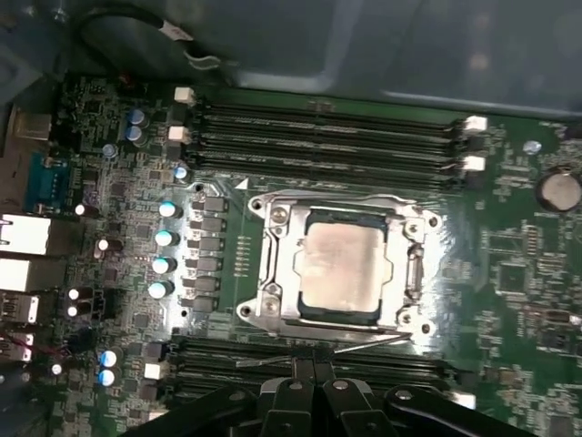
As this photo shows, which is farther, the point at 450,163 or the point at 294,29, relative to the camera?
the point at 450,163

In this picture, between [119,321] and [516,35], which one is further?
[119,321]

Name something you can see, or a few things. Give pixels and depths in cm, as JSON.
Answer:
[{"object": "cpu", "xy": [343, 271], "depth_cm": 18.4}]

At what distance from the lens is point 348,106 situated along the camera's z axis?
0.198m

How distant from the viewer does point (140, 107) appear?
19.8 cm

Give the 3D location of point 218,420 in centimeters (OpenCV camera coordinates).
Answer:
(-2.0, 5.5, 9.9)

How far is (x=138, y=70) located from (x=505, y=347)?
0.805 feet

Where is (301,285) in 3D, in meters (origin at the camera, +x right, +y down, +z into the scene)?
(0.005, 0.032, 0.185)

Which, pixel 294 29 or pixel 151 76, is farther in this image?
pixel 151 76

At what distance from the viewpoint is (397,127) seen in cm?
19.6

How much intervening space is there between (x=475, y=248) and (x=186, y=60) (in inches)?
7.10

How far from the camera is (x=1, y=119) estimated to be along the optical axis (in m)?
0.164

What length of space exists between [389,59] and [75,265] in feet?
0.618

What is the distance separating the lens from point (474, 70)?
163mm

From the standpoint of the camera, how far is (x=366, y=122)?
0.197m

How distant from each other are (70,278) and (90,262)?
0.013 m

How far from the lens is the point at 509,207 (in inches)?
7.73

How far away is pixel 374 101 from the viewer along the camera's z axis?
20.0 cm
